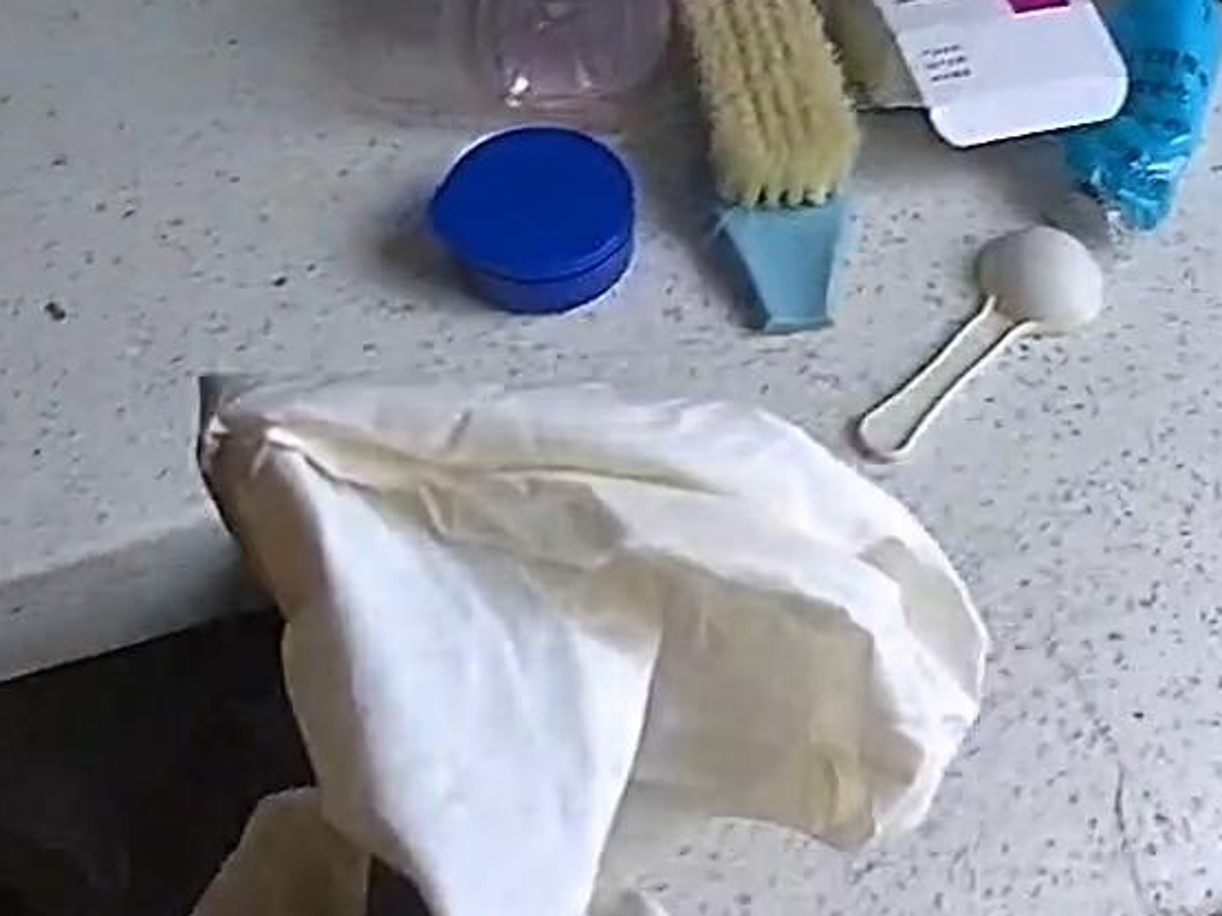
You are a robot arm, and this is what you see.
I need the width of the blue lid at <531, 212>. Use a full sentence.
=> Side to side, the width of the blue lid at <531, 212> is about 4.6 centimetres.
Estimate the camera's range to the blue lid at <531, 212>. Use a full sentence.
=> The scene depth at the blue lid at <531, 212> is 29.9 centimetres.
